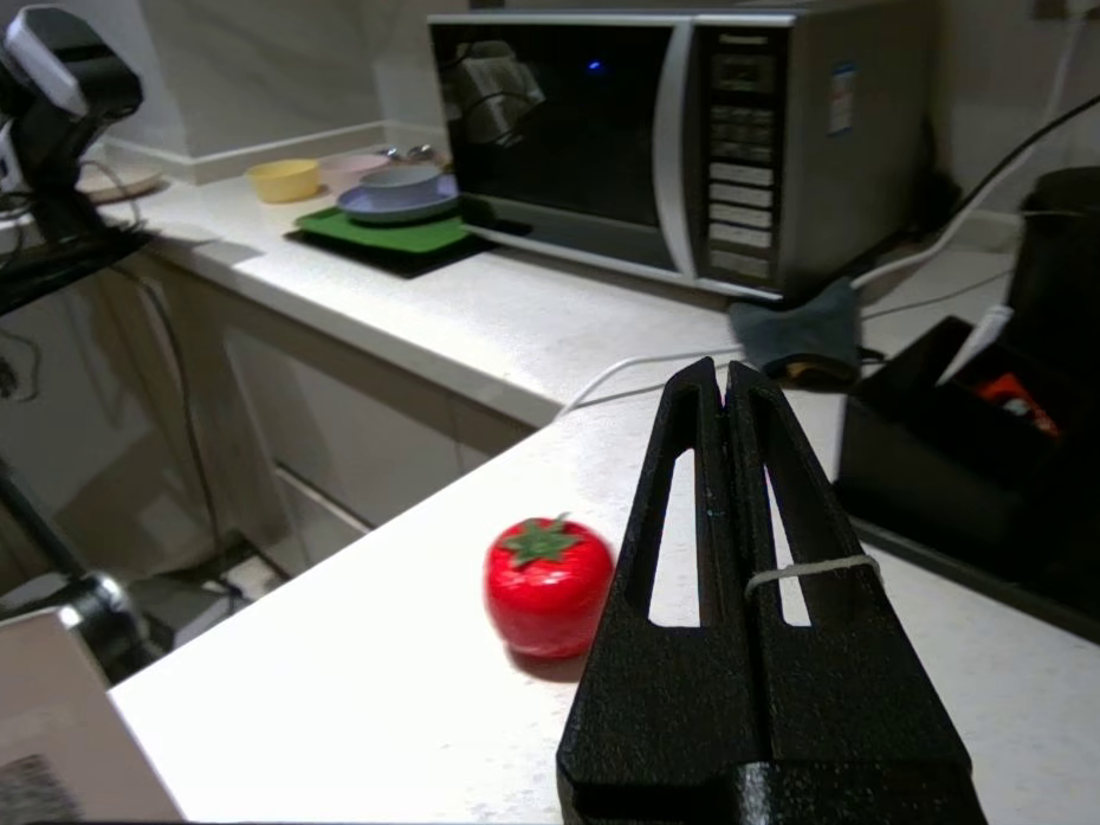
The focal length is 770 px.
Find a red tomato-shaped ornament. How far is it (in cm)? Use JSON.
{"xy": [545, 559], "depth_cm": 41.4}
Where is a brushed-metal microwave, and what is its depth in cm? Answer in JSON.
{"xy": [687, 139], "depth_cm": 71.5}
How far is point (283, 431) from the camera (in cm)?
122.1
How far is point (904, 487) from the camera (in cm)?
48.5
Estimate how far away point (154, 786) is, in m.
0.309
